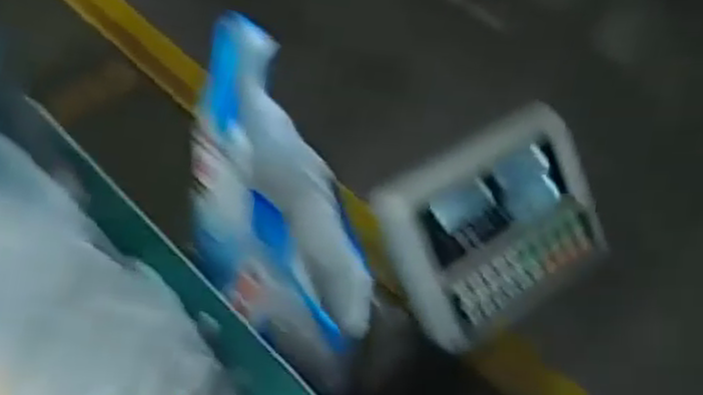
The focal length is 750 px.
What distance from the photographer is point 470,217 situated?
0.779 meters

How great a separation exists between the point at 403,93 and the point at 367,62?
164 mm

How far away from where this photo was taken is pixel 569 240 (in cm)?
83.8

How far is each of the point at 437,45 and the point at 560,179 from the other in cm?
167.0

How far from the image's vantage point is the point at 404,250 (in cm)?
77.2

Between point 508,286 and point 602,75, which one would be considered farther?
point 602,75

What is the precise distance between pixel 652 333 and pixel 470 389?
2.358 ft

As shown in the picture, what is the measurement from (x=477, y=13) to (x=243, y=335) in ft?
6.314

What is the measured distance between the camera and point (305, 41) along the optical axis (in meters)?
2.591

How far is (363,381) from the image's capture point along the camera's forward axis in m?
1.387

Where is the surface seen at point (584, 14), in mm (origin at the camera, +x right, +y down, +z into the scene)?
(679, -533, 2181)

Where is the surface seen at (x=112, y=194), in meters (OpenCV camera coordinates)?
(-0.214, -0.002, 0.670)

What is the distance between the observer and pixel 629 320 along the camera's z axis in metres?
1.852

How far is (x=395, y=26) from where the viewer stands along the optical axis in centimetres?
247.8

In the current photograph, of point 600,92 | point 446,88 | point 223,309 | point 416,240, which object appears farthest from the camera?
point 446,88

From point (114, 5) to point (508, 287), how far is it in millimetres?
1446

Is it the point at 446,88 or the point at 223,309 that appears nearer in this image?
the point at 223,309

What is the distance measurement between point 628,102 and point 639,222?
14.18 inches

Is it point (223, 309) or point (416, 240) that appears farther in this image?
point (416, 240)

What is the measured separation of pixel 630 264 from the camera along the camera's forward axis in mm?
1877

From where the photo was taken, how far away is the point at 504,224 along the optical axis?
0.798m

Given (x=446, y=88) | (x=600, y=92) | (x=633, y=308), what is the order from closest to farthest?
(x=633, y=308), (x=600, y=92), (x=446, y=88)

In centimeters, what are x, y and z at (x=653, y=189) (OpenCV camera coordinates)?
(75.1, -1.9, 185.8)
